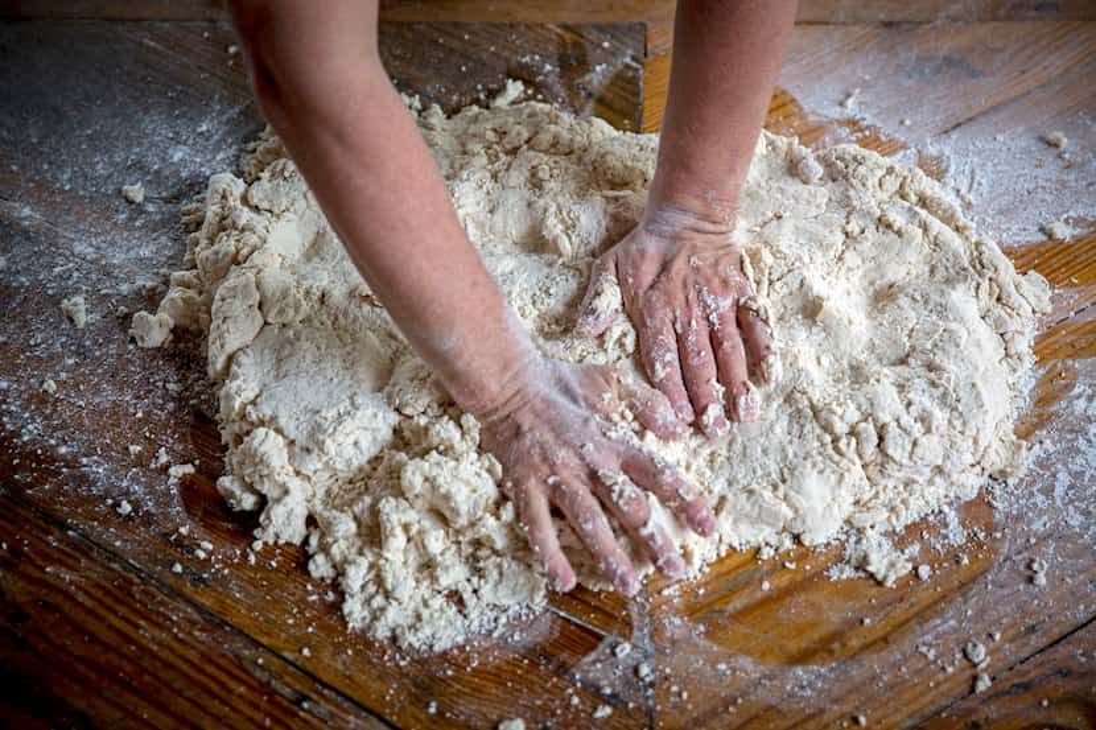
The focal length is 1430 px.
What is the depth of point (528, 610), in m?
1.055
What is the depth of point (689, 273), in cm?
114.2
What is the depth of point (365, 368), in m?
1.119
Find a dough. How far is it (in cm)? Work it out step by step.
Position in the image: (543, 229)
Opposite edges: (147, 341), (1031, 334)
Size in pixels = sqrt((1031 - 147)^2 + (341 - 334)^2) = 884 px
Real size ≈ 70.0 cm
Distance from the camera = focal length * real size / size in pixels = 1430 * 70.0 / 884 = 113.2 cm
